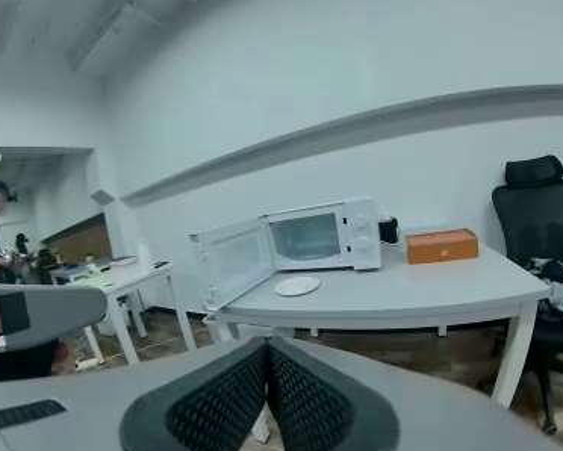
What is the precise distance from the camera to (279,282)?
2.854 ft

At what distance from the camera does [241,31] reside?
1435 mm

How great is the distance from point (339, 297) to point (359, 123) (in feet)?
3.962

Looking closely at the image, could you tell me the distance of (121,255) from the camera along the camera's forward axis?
2.450m

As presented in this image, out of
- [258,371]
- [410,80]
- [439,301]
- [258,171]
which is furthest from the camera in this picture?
[258,171]

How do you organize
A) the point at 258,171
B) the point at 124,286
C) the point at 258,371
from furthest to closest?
the point at 258,171
the point at 124,286
the point at 258,371

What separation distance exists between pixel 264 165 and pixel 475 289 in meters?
1.523

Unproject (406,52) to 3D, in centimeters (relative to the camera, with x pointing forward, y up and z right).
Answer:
(107.1, 101.9, 75.1)

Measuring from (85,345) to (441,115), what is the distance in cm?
365.1

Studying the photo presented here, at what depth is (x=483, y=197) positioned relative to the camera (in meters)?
1.153

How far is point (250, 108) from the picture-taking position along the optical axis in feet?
4.986

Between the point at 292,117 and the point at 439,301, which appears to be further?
the point at 292,117

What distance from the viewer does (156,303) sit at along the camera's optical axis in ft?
8.683

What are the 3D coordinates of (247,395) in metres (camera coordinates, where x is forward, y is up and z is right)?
(0.090, -0.078, -0.015)

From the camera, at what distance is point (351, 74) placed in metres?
1.222

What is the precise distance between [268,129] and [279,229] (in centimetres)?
79.4

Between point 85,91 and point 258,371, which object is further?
point 85,91

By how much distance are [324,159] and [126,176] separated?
2.182 metres

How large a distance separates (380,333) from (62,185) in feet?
17.522

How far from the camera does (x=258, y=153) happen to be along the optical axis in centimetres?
172.0

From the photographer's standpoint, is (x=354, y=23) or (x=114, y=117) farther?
(x=114, y=117)

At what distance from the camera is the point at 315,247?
1124 mm

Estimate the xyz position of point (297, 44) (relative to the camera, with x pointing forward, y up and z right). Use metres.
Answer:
(1.306, 1.224, 0.120)
